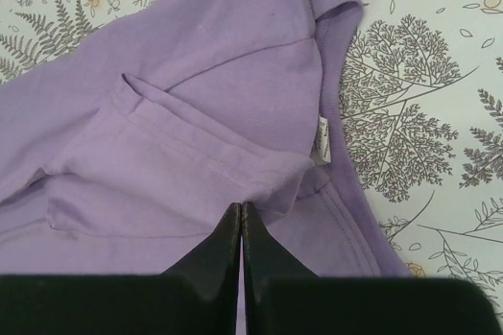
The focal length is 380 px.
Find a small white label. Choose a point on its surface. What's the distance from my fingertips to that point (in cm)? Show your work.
Where the fingertips would meet: at (241, 211), depth ≈ 14.9 cm
Small white label: at (320, 155), depth ≈ 22.6 cm
Forward = object depth − fingertip depth = 22.6 − 14.9 = 7.7 cm
Right of the fingertips ≈ 4.6 cm
Down from the fingertips ≈ -2.3 cm
Straight-line distance = √(forward² + right² + down²) = √(7.7² + 4.6² + (-2.3)²) = 9.3 cm
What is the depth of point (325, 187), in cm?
22.4
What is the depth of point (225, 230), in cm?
11.1
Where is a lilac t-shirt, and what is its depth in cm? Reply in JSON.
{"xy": [101, 163], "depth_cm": 26.5}
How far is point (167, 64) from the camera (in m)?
0.258
